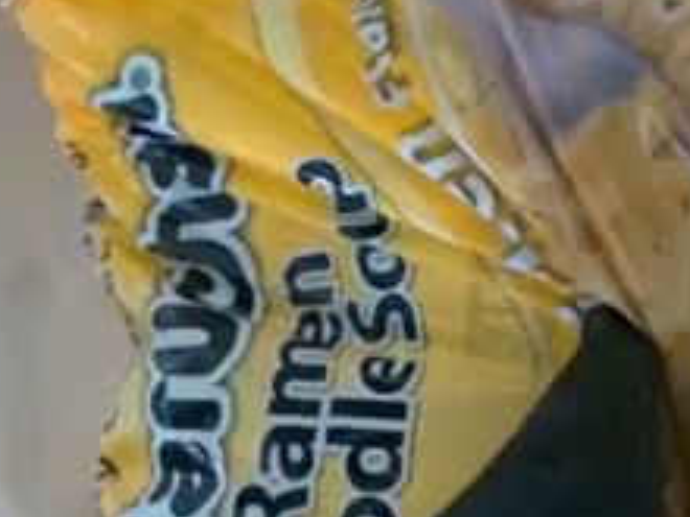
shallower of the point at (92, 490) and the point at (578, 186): the point at (578, 186)
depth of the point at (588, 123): 9.8cm
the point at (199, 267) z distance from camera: 11.8cm
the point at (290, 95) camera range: 11.3cm
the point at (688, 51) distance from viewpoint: 9.6cm
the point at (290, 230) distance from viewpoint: 11.4cm
